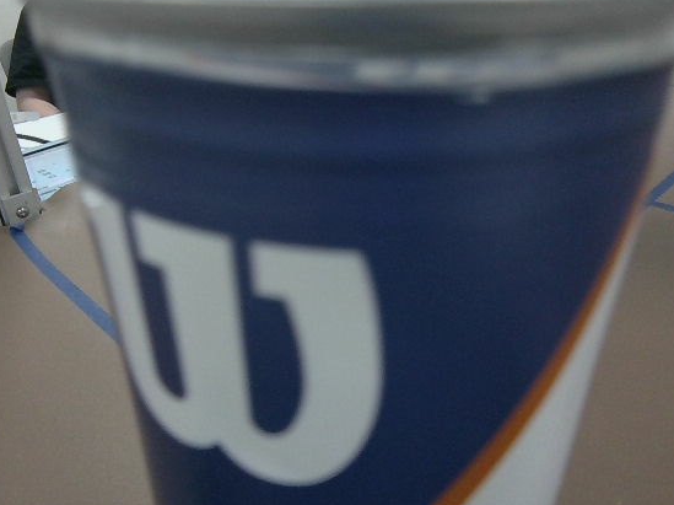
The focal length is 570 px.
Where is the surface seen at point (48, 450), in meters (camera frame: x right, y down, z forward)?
(-0.141, 0.097, 0.276)

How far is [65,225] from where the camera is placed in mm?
479

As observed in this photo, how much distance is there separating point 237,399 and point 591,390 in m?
0.22

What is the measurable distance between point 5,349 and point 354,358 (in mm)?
279

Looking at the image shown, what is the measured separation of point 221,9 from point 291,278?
0.274ft

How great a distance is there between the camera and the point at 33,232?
46.8 centimetres

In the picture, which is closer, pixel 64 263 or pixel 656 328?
pixel 656 328

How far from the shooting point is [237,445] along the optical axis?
16.1 cm

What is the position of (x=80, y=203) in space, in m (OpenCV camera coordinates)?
(-0.235, -0.045, 0.514)

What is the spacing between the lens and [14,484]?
0.848 feet

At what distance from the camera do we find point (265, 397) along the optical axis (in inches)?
6.16

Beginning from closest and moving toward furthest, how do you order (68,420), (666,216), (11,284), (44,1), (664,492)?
(44,1), (664,492), (68,420), (11,284), (666,216)

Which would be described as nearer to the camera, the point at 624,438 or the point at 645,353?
the point at 624,438

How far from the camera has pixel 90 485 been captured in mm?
258

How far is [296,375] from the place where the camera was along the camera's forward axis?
0.15 m

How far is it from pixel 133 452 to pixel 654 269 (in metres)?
0.35

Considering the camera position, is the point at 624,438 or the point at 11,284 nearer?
the point at 624,438

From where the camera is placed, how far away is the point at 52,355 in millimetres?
336

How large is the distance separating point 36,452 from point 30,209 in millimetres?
278

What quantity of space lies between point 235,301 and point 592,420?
21.1cm

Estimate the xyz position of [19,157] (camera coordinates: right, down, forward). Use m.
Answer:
(-0.266, -0.079, 0.467)

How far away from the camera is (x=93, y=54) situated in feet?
0.58

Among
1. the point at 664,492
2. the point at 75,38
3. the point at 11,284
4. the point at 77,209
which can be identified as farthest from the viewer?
the point at 77,209
